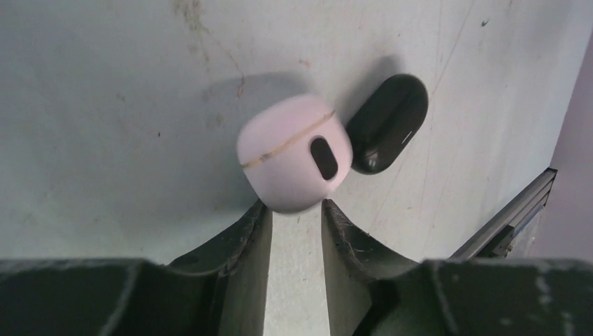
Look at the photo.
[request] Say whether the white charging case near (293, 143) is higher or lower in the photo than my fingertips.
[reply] higher
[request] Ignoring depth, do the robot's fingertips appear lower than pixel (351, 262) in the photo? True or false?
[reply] false
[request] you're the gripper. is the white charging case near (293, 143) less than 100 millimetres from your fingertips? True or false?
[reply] true
